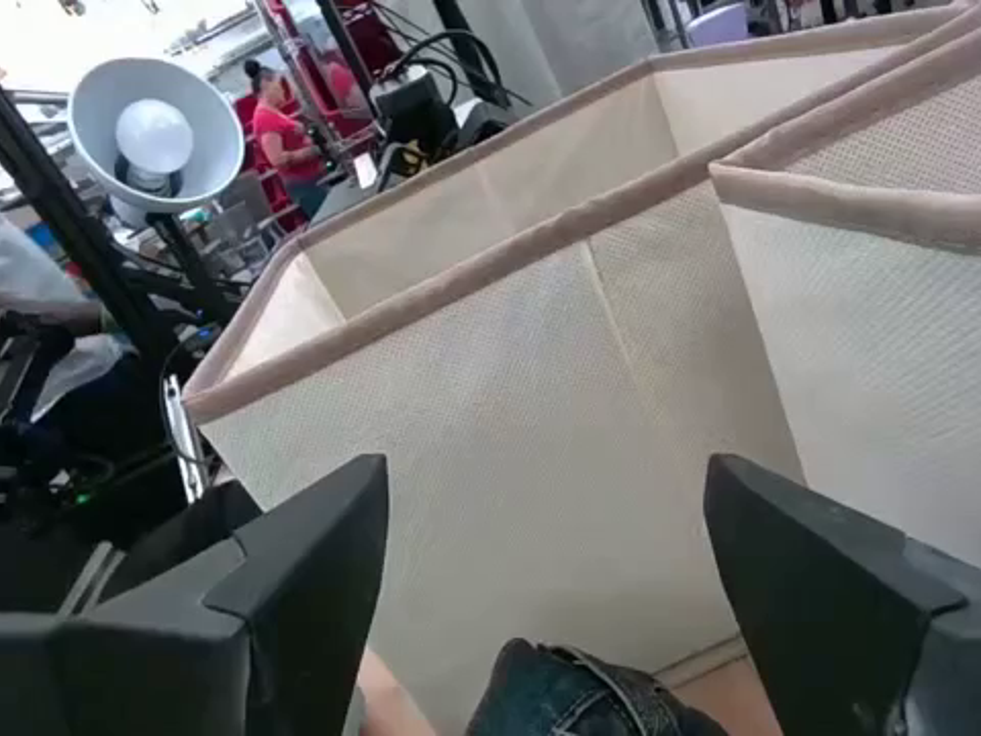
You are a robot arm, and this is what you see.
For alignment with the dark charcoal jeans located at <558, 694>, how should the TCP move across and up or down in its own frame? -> 1.7 cm right / 13.5 cm down
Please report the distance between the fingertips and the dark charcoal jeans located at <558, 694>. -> 16.1 cm
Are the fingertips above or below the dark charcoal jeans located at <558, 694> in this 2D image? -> above
